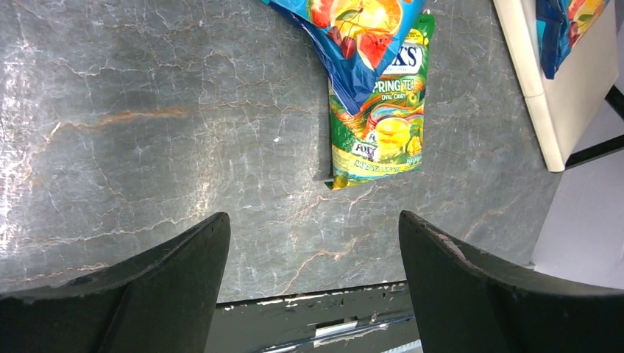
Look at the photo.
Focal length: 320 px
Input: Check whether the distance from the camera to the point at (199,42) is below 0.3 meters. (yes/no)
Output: yes
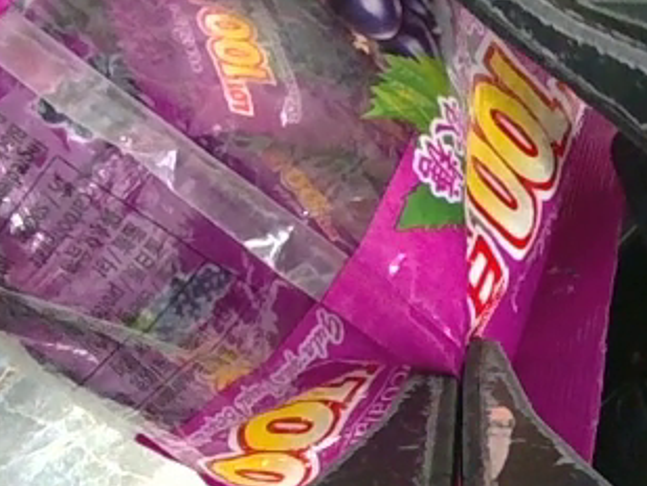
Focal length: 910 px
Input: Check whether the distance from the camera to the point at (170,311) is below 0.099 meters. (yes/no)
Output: no
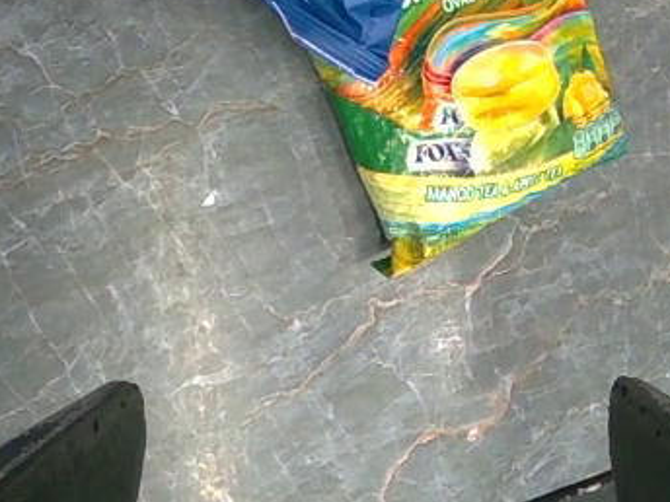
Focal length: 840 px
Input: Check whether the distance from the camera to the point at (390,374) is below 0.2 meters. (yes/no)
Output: no
